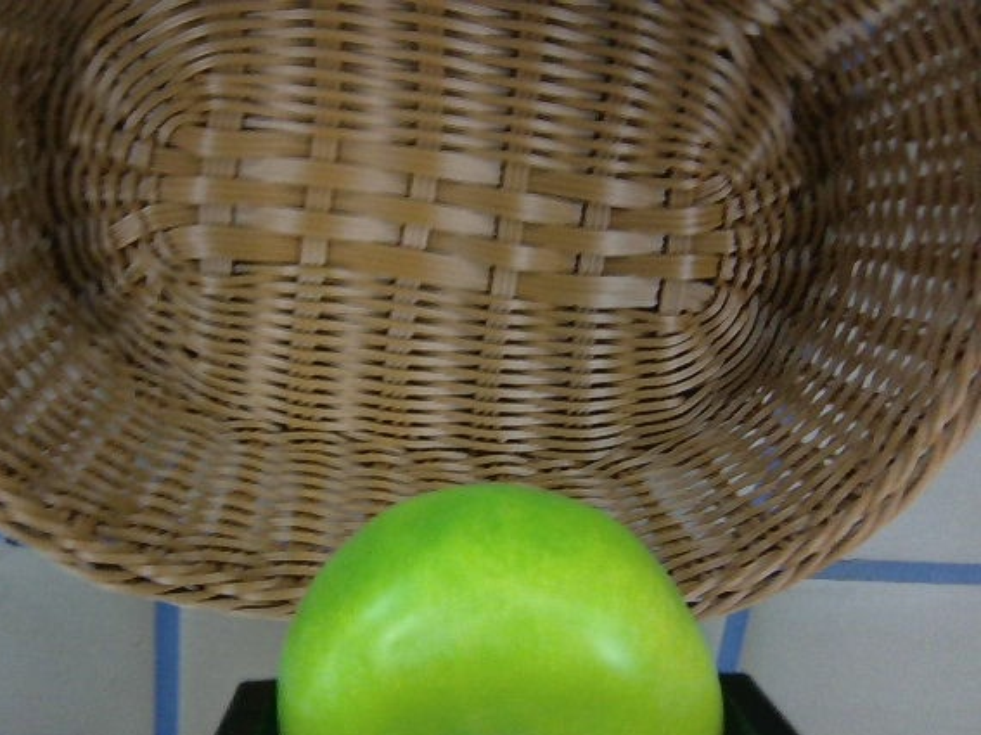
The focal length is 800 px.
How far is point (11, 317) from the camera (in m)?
0.255
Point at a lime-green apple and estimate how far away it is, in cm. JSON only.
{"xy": [499, 666], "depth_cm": 12.9}
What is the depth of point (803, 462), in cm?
28.7
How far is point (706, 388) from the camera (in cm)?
30.9
